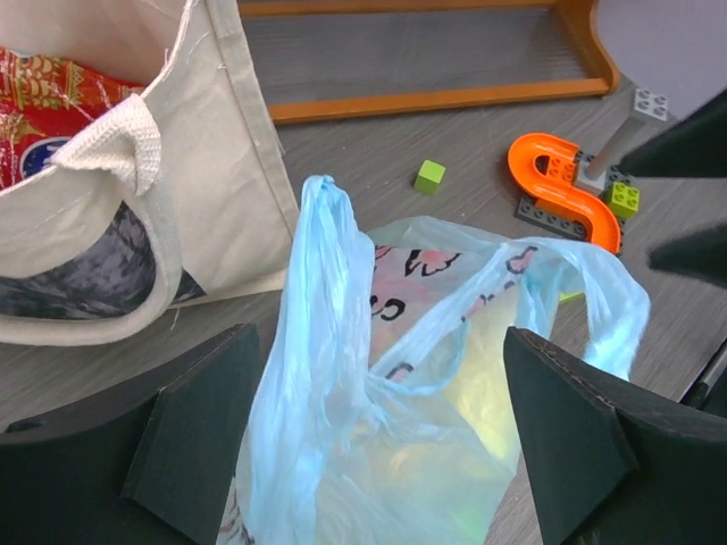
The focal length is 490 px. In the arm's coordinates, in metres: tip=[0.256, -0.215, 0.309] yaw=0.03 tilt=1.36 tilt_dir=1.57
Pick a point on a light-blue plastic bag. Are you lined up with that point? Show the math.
Light-blue plastic bag: at (426, 428)
Spot straight below the gripper: (356, 385)
Offset right in the picture ≈ 0.045 m
Offset up in the picture ≈ -0.004 m
Picture right, in the arm's axes = (cos(yaw), sin(yaw)) = (cos(0.03), sin(0.03)) = (1.000, 0.030)
Picture up, in the arm's axes = (-sin(yaw), cos(yaw)) = (-0.030, 1.000)
Move = offset right × picture right + offset up × picture up = 0.045 × (1.000, 0.030) + (-0.004) × (-0.030, 1.000) = (0.045, -0.003) m
Target = tip + move = (0.256, -0.215) + (0.045, -0.003) = (0.301, -0.218) m
Distance to move = √(0.045² + (-0.003)²) = 0.045 m
Lined up (within 0.02 m)? 0.045 ≥ 0.02, so no
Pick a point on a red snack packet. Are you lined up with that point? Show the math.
Red snack packet: at (28, 97)
Spot straight below the gripper: (356, 385)
Offset right in the picture ≈ -0.265 m
Offset up in the picture ≈ 0.264 m
Picture right, in the arm's axes = (cos(yaw), sin(yaw)) = (cos(0.03), sin(0.03)) = (1.000, 0.030)
Picture up, in the arm's axes = (-sin(yaw), cos(yaw)) = (-0.030, 1.000)
Move = offset right × picture right + offset up × picture up = -0.265 × (1.000, 0.030) + 0.264 × (-0.030, 1.000) = (-0.273, 0.256) m
Target = tip + move = (0.256, -0.215) + (-0.273, 0.256) = (-0.017, 0.041) m
Distance to move = √((-0.273)² + 0.256²) = 0.374 m
Lined up (within 0.02 m)? 0.374 ≥ 0.02, so no
